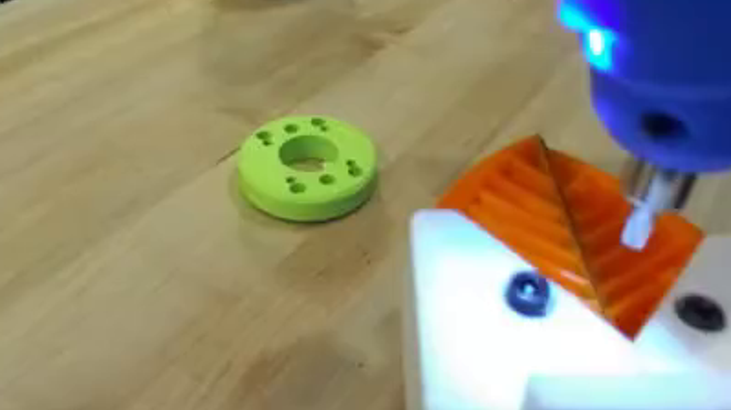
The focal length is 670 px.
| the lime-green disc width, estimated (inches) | 3.3 |
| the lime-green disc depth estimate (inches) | 17.4 |
